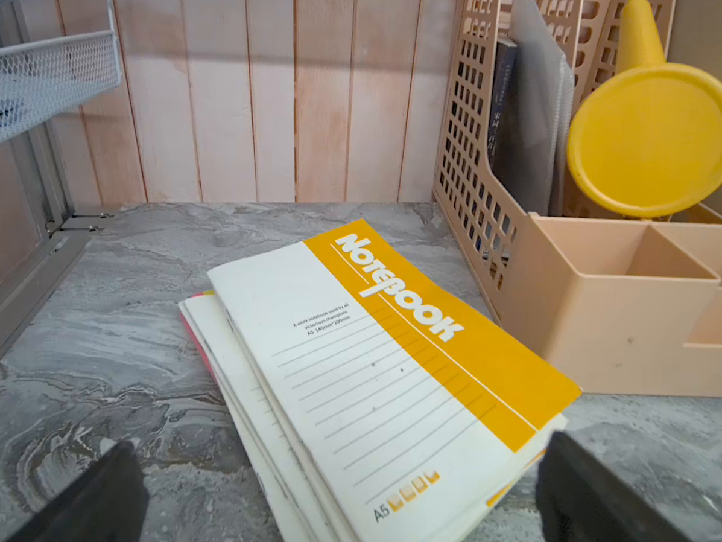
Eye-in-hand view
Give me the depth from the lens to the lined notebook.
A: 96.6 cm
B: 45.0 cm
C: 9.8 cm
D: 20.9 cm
D
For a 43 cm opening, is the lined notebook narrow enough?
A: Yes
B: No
A
